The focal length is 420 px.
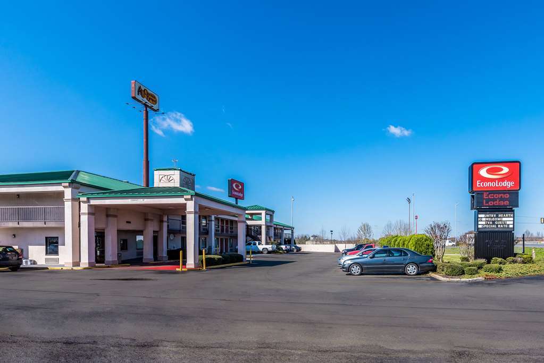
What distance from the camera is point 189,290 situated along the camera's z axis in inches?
579

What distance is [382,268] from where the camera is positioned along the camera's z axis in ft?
67.9

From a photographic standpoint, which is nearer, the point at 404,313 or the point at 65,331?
the point at 65,331

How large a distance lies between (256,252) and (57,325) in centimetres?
4884

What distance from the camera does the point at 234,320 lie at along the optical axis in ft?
30.8

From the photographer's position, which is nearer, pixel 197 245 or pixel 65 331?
pixel 65 331

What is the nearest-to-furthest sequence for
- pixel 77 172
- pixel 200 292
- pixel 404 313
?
pixel 404 313 → pixel 200 292 → pixel 77 172

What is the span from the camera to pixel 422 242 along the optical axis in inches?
1085

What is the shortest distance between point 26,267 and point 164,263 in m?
8.78

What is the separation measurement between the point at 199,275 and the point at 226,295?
7.64 metres

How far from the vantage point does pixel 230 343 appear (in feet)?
24.5

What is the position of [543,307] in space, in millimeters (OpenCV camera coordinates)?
(7306, 3389, 11195)

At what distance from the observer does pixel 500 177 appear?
2591 cm

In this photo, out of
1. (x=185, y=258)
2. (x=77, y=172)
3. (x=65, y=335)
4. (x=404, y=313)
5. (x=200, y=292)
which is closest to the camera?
(x=65, y=335)

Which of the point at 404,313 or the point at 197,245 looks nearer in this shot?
the point at 404,313

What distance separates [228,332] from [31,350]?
343 cm

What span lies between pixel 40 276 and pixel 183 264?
1062 centimetres

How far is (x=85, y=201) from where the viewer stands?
2539cm

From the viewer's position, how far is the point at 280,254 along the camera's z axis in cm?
5697

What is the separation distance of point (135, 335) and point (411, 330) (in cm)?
547

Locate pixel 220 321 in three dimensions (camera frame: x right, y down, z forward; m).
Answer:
(-1.14, 3.13, 9.27)

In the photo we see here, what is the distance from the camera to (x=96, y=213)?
27047mm

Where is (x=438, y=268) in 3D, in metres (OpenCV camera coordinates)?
(8.42, 4.41, 21.06)
